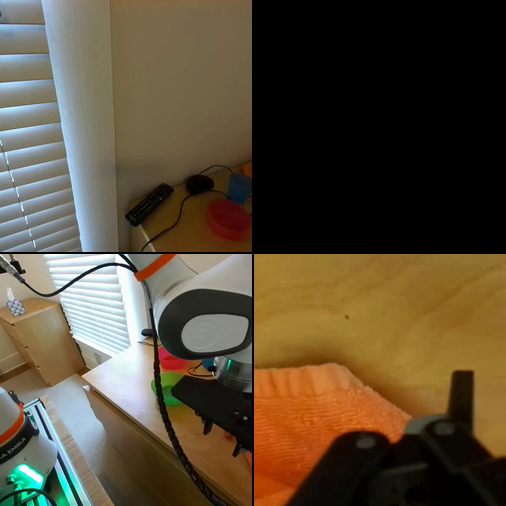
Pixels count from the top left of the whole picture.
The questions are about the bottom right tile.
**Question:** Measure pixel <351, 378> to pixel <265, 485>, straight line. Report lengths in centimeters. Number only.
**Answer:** 6

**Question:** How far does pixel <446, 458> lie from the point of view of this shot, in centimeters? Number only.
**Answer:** 11

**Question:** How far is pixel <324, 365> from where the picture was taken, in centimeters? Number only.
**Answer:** 20

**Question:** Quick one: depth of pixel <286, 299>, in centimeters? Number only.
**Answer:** 21

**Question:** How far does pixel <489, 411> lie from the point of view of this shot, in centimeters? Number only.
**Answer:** 21

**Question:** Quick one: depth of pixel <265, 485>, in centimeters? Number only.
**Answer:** 22

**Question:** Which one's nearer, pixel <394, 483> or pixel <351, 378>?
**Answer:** pixel <394, 483>

